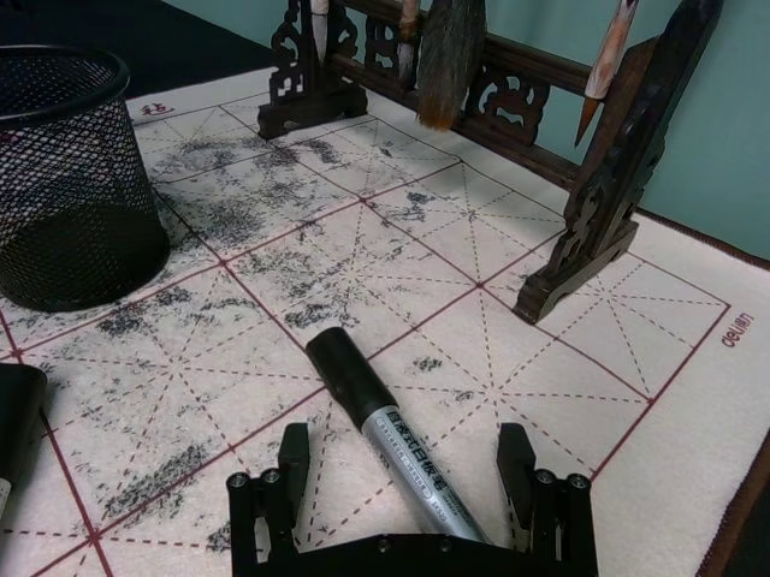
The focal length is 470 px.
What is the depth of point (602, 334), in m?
0.24
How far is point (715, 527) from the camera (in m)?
0.17
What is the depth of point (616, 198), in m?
0.22
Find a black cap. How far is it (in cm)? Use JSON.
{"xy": [345, 372], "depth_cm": 19.4}
